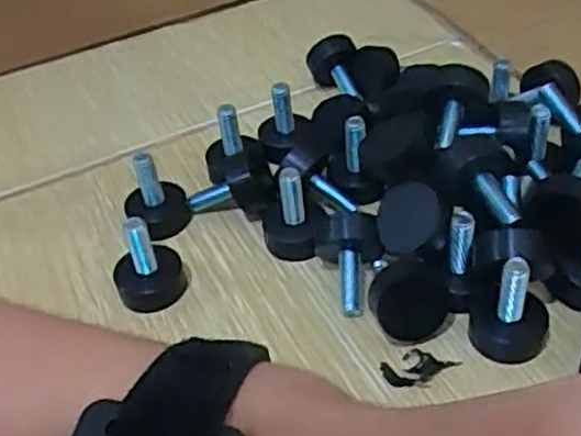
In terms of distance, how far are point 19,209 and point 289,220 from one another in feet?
0.390

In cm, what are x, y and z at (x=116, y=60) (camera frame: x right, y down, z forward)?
(-9.4, -8.5, 41.1)

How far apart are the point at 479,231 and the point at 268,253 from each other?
8.1 centimetres

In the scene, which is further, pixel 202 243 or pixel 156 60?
pixel 156 60

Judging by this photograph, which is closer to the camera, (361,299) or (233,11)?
(361,299)

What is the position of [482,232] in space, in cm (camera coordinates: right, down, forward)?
(6.3, 0.5, 24.6)

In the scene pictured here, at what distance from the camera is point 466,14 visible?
15.89 inches

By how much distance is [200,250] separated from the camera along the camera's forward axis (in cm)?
29.4

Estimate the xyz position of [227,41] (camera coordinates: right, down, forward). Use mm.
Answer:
(-35, -99, 421)

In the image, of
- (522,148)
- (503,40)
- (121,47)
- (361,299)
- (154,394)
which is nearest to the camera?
(154,394)

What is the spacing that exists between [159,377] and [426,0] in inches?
12.22

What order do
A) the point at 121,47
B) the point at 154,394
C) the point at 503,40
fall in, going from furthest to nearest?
1. the point at 121,47
2. the point at 503,40
3. the point at 154,394

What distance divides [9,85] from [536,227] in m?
0.291

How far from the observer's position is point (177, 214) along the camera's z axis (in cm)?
30.3

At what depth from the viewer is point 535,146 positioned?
0.290 meters

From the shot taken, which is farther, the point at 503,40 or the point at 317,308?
the point at 503,40

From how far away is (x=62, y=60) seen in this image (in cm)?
41.3

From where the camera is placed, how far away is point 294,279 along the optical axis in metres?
0.276

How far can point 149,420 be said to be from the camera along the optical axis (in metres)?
0.158

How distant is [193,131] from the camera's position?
0.350m

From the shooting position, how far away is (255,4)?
1.461 feet

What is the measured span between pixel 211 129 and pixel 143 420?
0.207 metres

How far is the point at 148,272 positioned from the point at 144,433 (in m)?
0.120
